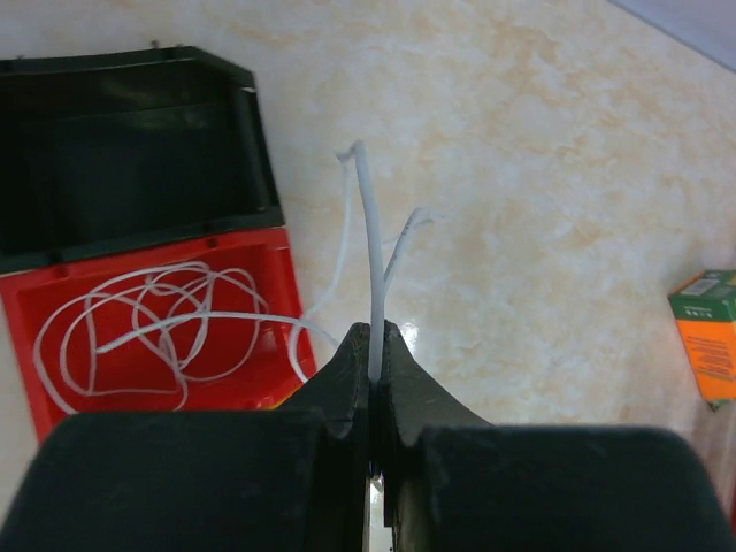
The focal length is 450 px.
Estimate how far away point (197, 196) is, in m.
0.359
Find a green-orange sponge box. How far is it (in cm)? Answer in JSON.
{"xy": [704, 305], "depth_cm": 47.4}
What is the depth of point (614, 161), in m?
0.486
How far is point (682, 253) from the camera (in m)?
0.520
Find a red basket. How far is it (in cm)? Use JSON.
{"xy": [265, 382], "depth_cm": 34.6}
